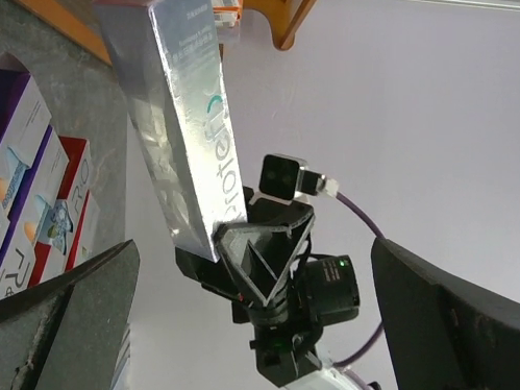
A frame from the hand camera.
L/R offset from the fingertips to the long plain silver toothpaste box at (158, 23) ... left: 4.2 centimeters
fingertip advance needed to reach the long plain silver toothpaste box at (158, 23) ... 9.4 centimeters
